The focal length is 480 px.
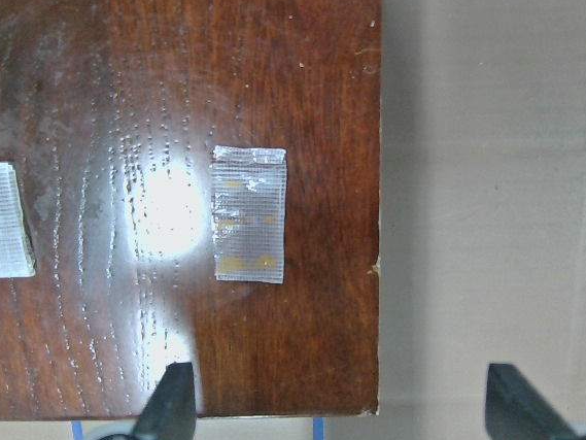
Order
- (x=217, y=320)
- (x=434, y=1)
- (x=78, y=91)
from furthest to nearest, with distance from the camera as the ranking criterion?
(x=434, y=1), (x=217, y=320), (x=78, y=91)

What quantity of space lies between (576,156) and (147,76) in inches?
13.92

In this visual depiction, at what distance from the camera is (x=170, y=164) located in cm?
20.8

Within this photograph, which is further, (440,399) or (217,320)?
(440,399)

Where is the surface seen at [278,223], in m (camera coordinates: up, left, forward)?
(-0.001, 0.006, 0.212)

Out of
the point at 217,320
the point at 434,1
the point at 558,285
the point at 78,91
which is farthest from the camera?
the point at 558,285

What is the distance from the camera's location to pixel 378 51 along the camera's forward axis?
0.197 meters

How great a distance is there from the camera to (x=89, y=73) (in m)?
0.199

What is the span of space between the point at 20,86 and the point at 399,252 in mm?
311

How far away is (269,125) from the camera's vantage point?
0.663ft

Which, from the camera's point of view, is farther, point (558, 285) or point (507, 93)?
point (558, 285)

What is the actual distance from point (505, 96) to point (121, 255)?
32.0cm

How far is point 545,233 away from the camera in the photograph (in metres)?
0.412

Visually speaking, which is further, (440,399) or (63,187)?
(440,399)

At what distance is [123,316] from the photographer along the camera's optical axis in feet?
0.735

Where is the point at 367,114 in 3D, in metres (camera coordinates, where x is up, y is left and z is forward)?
(0.044, -0.031, 0.201)

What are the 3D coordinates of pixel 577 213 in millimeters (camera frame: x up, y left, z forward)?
(5, -242, 407)

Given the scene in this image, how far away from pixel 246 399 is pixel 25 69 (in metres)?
0.176

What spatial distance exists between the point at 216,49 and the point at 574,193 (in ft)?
1.121

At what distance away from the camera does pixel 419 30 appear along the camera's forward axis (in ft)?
1.228

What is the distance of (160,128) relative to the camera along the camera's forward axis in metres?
0.204

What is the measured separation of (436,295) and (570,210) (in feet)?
0.437

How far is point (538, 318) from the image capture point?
0.432 meters
